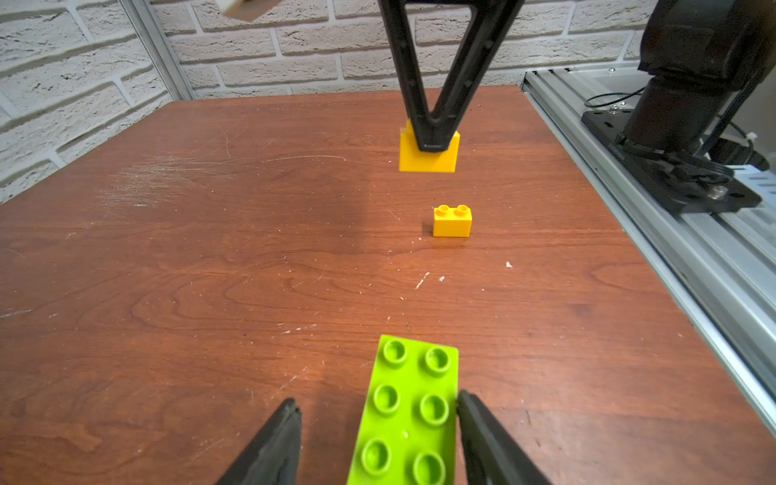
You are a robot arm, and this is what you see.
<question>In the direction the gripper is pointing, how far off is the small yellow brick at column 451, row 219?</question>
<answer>0.152 m</answer>
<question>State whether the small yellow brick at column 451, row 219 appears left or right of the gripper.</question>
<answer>right</answer>
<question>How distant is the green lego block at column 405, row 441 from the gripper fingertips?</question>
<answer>0.013 m</answer>
